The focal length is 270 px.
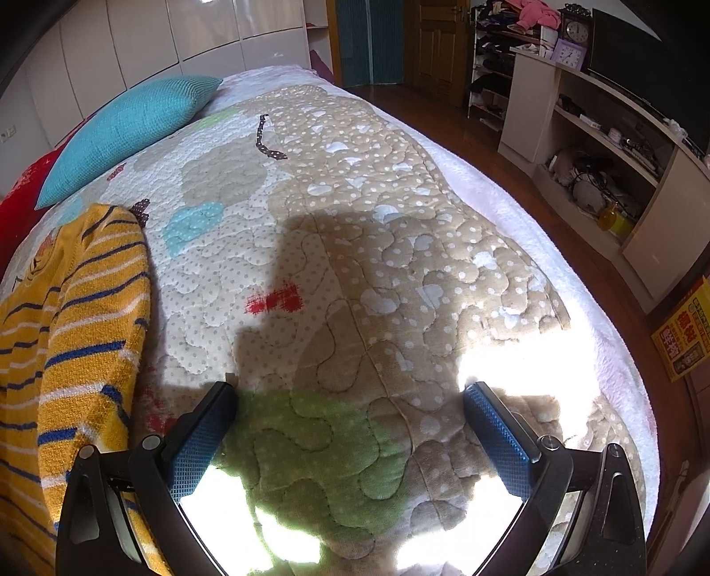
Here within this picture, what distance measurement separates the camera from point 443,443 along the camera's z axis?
0.086 metres

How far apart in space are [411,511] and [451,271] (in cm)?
10.3

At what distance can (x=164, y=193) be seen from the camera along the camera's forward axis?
19.7 cm

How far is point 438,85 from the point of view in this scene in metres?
1.726

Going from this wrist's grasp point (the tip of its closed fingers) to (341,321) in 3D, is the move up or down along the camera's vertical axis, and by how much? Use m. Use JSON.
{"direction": "up", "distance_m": 0.030}

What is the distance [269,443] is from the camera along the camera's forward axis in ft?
0.290

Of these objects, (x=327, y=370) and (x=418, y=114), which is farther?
(x=418, y=114)

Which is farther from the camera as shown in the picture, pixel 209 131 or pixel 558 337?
pixel 209 131

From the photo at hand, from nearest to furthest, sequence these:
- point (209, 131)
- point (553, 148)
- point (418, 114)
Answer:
1. point (209, 131)
2. point (553, 148)
3. point (418, 114)

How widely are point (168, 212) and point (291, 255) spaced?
0.448ft

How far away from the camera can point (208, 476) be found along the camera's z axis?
80 millimetres

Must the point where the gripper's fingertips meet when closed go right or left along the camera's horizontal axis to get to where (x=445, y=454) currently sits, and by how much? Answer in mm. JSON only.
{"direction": "right", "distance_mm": 34}

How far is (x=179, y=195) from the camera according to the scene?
188 millimetres

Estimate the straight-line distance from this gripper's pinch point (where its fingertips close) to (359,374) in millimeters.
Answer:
32

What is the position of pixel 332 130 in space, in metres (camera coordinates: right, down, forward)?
(-0.015, -0.150, 0.200)

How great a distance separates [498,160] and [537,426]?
152.5cm

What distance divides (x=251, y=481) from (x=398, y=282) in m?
0.102

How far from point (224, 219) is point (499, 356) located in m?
0.172

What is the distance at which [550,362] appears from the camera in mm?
95

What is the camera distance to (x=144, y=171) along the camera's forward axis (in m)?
0.237

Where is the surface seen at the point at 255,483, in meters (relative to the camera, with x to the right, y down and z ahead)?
(-0.034, 0.065, 0.080)

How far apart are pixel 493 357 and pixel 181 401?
0.134 meters

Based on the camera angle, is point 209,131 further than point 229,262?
Yes

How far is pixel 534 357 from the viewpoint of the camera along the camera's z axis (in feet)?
0.318

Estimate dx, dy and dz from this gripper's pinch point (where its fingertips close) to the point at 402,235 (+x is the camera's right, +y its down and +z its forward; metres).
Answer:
(0.026, -0.072, 0.005)

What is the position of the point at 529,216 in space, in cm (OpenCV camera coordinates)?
(12.0, -5.9, 14.6)

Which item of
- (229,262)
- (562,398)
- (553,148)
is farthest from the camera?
(553,148)
